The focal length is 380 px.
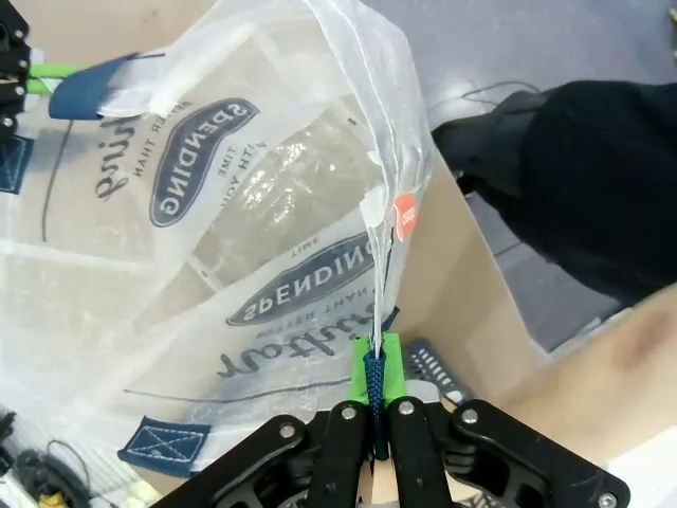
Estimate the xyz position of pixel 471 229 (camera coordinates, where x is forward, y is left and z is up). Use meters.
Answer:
(0.410, -0.146, 0.037)

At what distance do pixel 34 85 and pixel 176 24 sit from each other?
234mm

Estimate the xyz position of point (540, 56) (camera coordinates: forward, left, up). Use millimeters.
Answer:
(1209, -784, 804)

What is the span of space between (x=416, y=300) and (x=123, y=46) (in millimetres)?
445

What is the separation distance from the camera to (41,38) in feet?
1.038

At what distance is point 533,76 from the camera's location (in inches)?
48.50

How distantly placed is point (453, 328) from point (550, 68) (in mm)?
1348

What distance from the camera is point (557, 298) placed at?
148.5cm

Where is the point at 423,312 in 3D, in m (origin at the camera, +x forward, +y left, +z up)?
(0.431, -0.096, -0.058)

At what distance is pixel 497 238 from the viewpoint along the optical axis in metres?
1.395

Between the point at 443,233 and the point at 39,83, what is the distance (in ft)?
1.286

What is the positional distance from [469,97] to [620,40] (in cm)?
90.5

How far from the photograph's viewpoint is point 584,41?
118.9cm

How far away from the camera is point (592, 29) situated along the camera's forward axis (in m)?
1.172

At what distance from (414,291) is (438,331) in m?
0.061

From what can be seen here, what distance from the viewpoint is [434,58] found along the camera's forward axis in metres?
1.204

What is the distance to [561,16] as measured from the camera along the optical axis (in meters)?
1.159

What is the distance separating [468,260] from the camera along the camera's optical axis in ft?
1.375
